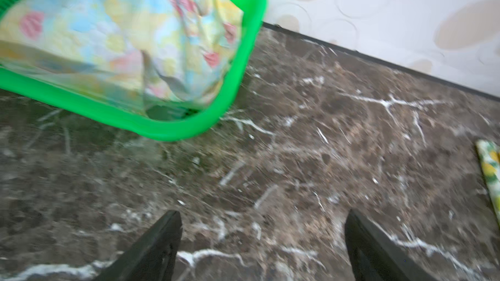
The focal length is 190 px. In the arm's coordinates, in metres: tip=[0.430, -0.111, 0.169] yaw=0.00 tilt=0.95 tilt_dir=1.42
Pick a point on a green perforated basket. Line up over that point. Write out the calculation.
Green perforated basket: at (251, 37)
Spot straight below the gripper: (233, 219)
Gap right in the picture ≈ 0.000 m
Gap up in the picture ≈ 0.183 m
Picture right, in the arm's axes = (cos(yaw), sin(yaw)) = (cos(0.00), sin(0.00)) = (1.000, 0.000)
Picture up, in the arm's axes = (-sin(yaw), cos(yaw)) = (0.000, 1.000)
Move = gap right × picture right + gap up × picture up = 0.000 × (1.000, 0.000) + 0.183 × (0.000, 1.000) = (0.000, 0.183) m
Target = tip + move = (0.430, -0.111) + (0.000, 0.183) = (0.430, 0.072) m
Distance to move = √(0.000² + 0.183²) = 0.183 m
Lined up already (within 0.02 m)? 0.183 ≥ 0.02, so no
